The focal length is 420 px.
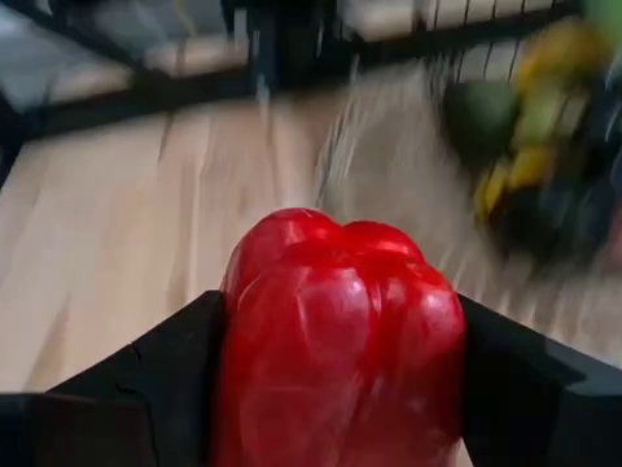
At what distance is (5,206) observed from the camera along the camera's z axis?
0.431 meters

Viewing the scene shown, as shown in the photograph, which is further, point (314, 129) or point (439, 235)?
point (314, 129)

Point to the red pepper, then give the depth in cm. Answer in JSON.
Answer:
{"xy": [340, 340], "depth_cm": 7.4}

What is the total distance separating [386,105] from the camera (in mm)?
441

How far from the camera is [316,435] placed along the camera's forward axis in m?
0.075

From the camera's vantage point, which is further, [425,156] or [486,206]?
[425,156]

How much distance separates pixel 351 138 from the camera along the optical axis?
41.8 cm

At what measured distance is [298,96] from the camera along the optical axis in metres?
0.477

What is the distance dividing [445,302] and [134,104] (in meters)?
0.504

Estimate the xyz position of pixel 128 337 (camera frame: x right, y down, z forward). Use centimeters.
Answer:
(-13.8, 7.9, 31.1)

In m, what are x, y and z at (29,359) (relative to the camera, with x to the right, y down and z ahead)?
(-0.216, 0.097, 0.309)

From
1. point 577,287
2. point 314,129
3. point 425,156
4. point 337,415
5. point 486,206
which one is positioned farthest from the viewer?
point 314,129

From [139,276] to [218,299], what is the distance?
278 millimetres

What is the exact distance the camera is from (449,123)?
37.0cm

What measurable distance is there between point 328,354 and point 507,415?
0.031 metres

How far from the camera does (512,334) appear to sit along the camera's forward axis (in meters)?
0.080

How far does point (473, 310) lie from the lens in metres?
0.091
